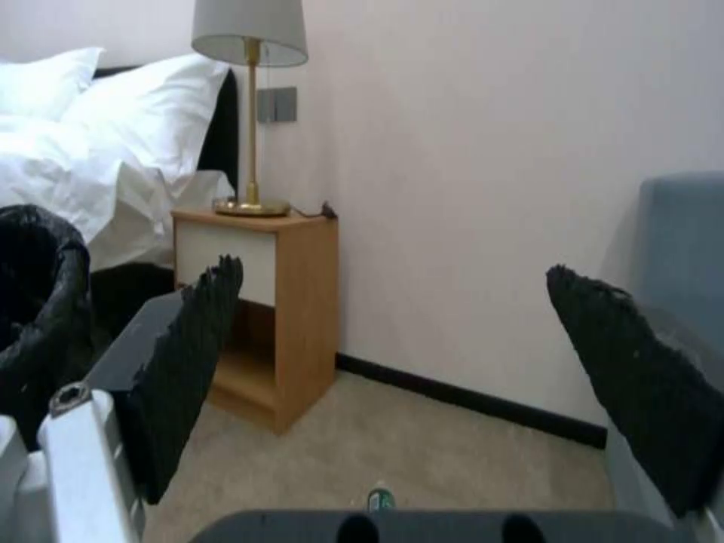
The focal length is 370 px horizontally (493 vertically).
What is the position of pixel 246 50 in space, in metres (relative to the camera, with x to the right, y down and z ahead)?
(-0.324, -0.469, 1.028)

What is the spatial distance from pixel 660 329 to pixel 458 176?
107.5 centimetres

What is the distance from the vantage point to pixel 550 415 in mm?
1075

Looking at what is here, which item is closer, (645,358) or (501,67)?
(645,358)

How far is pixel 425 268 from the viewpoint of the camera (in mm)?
1189

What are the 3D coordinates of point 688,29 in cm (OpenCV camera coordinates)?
(75.5, -42.1, 84.7)

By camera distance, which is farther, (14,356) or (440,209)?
(440,209)

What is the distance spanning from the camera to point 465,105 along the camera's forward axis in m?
1.081

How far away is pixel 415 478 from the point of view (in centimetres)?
90.3

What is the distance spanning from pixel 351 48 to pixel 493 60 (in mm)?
459

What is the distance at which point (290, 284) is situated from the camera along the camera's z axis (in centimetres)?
100.3

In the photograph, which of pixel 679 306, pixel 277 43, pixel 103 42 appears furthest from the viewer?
pixel 103 42

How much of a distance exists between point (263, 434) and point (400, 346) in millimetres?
492

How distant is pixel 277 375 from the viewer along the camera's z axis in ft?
3.222

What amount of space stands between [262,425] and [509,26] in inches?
42.80

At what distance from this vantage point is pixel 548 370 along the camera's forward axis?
1064mm

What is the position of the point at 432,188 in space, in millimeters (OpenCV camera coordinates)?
(220, -198, 1151)

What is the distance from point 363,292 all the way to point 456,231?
14.15 inches

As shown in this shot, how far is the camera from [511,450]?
101.7 cm

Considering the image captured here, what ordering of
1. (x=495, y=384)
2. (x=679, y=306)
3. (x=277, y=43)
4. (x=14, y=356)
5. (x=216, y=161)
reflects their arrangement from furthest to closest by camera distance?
(x=216, y=161) → (x=495, y=384) → (x=277, y=43) → (x=679, y=306) → (x=14, y=356)

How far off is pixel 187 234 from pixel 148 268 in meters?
0.203

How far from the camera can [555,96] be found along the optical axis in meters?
0.978

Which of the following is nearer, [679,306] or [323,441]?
[679,306]
